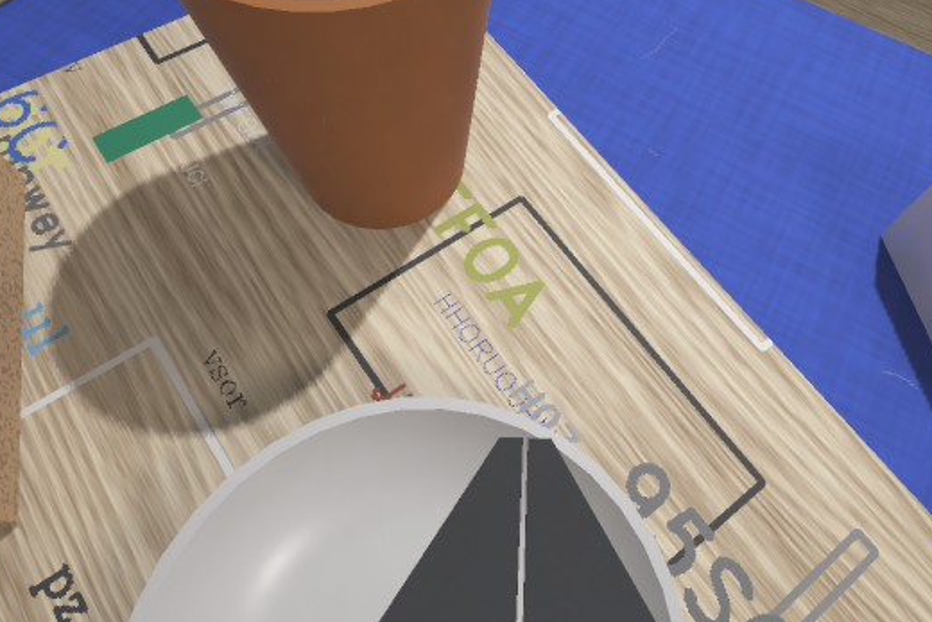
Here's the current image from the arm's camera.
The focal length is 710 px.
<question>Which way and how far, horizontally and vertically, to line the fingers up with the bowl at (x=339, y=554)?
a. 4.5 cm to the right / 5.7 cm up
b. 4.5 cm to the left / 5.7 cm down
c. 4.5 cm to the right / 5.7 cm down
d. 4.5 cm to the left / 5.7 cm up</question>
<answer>b</answer>
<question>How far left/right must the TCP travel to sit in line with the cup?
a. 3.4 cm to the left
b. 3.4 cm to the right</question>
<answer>a</answer>
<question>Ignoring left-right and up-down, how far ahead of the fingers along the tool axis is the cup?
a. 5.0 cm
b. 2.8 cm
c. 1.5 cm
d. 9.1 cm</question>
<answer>a</answer>
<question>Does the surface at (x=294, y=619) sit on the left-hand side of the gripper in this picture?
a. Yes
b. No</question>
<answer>a</answer>
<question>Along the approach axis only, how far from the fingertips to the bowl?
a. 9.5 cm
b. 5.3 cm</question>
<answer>b</answer>
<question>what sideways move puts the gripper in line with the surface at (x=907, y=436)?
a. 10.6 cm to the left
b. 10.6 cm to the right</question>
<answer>b</answer>
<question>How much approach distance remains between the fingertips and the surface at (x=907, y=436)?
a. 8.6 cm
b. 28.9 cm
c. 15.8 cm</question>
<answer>a</answer>
